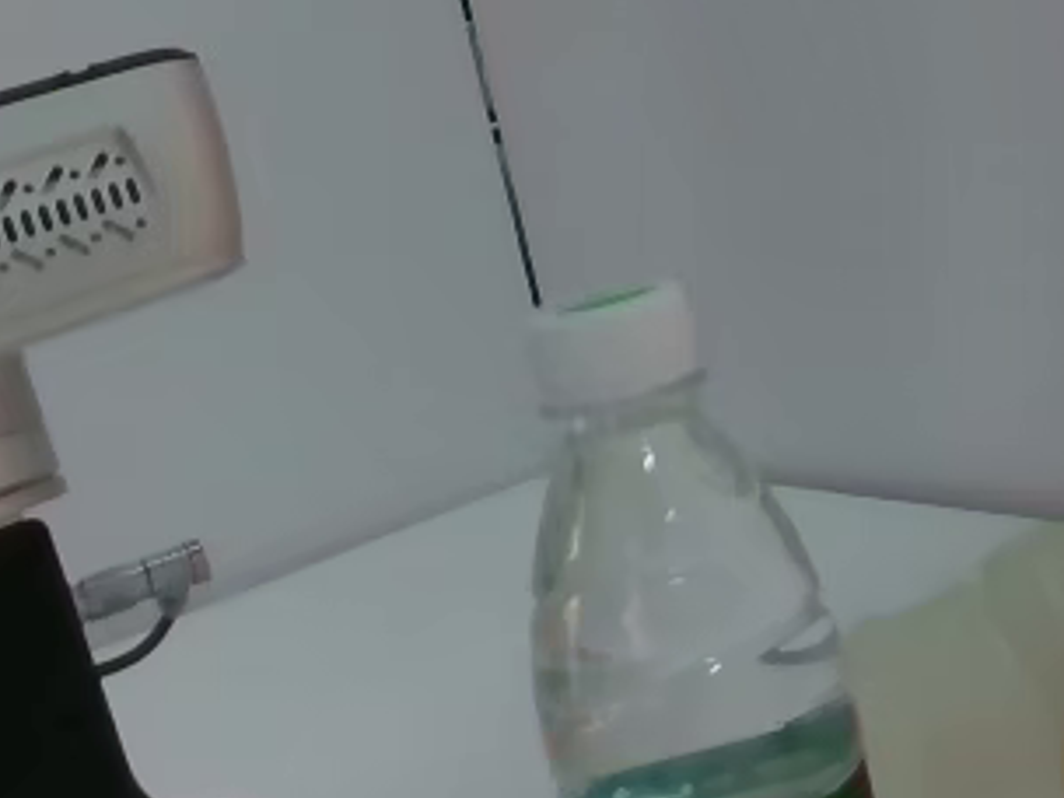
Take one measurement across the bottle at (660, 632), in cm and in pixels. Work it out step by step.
Physical size ≈ 5.7 cm
Endpoints: (532, 662), (821, 595)
Apparent size = sqrt((821 - 532)^2 + (662 - 595)^2) = 297 px
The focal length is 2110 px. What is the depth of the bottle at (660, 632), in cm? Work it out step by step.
Distance = focal length * physical size / apparent size = 2110 * 5.7 / 297 = 40.5 cm
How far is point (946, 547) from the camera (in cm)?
79.4
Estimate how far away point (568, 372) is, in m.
0.394
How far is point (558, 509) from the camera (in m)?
0.403
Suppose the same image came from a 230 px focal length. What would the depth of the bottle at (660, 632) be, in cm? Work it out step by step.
Distance = focal length * physical size / apparent size = 230 * 5.7 / 297 = 4.4 cm
